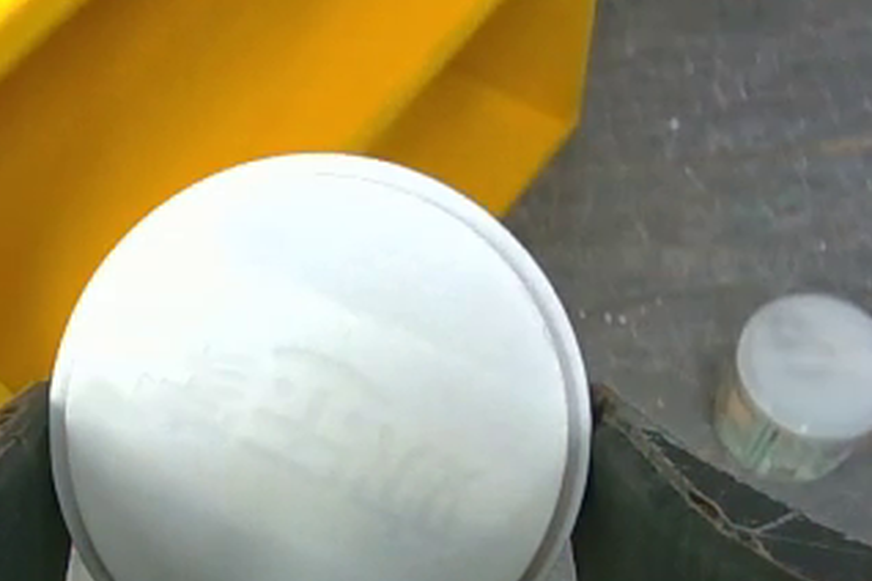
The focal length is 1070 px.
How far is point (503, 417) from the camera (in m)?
0.126
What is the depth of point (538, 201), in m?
0.599
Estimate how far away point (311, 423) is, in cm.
12.6
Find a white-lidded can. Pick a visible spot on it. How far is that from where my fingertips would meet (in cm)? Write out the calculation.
Where the fingertips would meet: pixel (321, 417), depth ≈ 14.9 cm
White-lidded can: pixel (813, 382), depth ≈ 45.8 cm
Ahead = object depth − fingertip depth = 45.8 − 14.9 = 30.9 cm
Right of the fingertips ≈ 20.7 cm
Down from the fingertips ≈ 2.0 cm
Straight-line distance = √(ahead² + right² + down²) = √(30.9² + 20.7² + 2.0²) = 37.2 cm
